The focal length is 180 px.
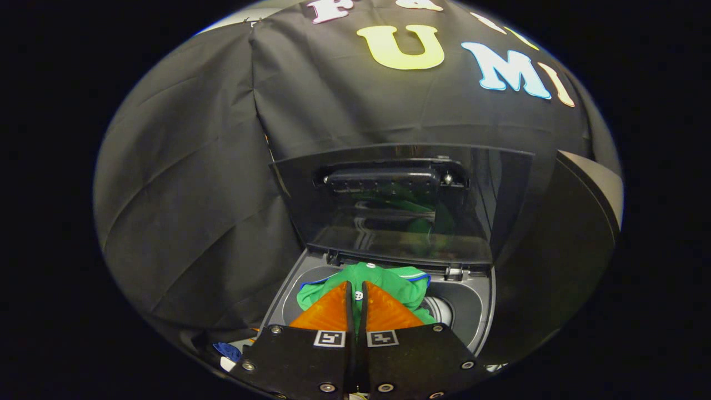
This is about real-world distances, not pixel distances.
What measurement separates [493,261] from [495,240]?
0.175ft

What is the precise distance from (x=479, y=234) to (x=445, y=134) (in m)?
0.52

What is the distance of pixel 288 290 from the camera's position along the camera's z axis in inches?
12.05

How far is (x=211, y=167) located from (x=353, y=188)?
579mm

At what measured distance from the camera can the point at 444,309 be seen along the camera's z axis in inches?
9.95

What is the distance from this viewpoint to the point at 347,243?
1.059ft

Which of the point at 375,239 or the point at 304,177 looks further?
the point at 375,239

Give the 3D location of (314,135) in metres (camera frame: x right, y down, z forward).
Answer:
(-0.176, -0.310, 0.623)

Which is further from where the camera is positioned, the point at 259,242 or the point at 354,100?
the point at 259,242

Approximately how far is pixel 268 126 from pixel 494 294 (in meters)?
0.85

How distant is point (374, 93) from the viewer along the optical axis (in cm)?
52.7

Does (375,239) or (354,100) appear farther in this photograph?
(354,100)

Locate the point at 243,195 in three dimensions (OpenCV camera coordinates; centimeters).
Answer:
(-44.3, -5.0, 58.3)

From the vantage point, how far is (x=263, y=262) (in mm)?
690

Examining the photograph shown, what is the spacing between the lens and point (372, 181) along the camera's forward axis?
21.8 centimetres

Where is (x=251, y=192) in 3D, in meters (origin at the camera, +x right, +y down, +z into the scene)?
(-0.416, -0.065, 0.603)

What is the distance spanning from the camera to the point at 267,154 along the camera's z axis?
615 millimetres

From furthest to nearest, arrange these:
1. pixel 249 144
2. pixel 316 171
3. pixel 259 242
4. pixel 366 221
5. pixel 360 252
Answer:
1. pixel 259 242
2. pixel 249 144
3. pixel 360 252
4. pixel 366 221
5. pixel 316 171

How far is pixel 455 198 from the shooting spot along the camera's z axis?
0.20m

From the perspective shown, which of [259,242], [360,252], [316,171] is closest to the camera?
[316,171]

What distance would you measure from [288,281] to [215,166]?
52.2 centimetres

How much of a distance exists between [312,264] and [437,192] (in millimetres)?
293

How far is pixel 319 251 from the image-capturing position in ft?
1.21
